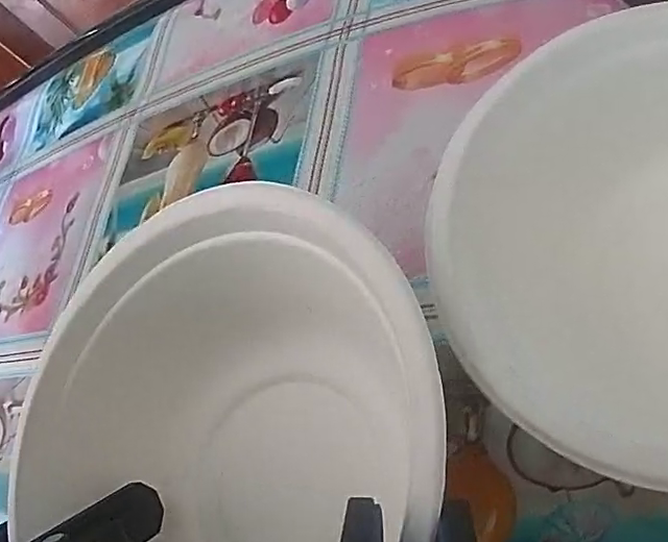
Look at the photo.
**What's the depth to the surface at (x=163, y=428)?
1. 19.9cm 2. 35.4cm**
1

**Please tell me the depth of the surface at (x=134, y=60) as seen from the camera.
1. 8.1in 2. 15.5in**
2

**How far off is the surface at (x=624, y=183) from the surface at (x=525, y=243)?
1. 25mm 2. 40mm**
2

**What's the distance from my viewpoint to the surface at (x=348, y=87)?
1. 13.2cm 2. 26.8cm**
2

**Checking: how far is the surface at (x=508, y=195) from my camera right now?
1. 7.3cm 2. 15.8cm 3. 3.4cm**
2

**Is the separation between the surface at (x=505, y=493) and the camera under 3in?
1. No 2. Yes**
1

